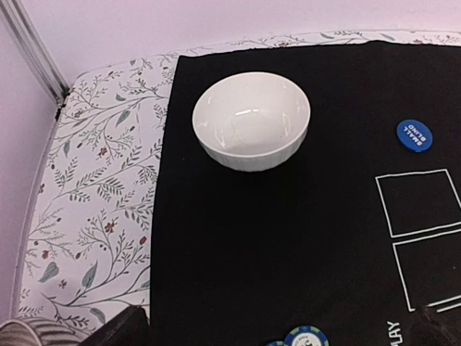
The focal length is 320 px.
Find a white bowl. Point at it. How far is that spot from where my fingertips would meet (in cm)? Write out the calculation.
Where the fingertips would meet: pixel (278, 327), depth ≈ 9.4 cm
White bowl: pixel (250, 120), depth ≈ 35.7 cm
Forward = object depth - fingertip depth = 35.7 - 9.4 = 26.3 cm
Right of the fingertips ≈ -3.1 cm
Down from the fingertips ≈ -10.6 cm
Straight-line distance = √(forward² + right² + down²) = √(26.3² + (-3.1)² + (-10.6)²) = 28.5 cm
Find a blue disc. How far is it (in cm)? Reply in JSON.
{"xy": [415, 134], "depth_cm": 36.6}
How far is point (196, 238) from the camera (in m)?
0.30
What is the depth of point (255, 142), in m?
0.35
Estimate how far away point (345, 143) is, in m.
0.36
